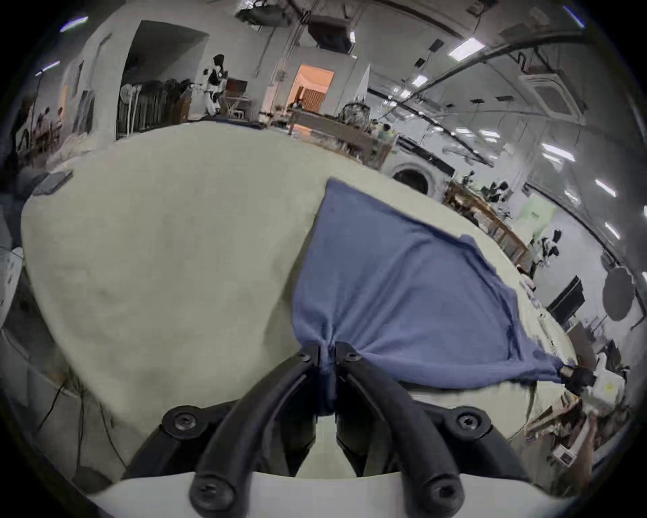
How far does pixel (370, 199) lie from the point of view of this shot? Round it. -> 45 cm
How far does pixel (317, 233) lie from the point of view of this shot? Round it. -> 28 cm
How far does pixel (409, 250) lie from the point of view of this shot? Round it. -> 35 cm
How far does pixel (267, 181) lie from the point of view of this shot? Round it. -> 35 cm
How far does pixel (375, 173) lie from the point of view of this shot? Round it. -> 90 cm
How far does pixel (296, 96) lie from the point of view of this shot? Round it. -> 457 cm
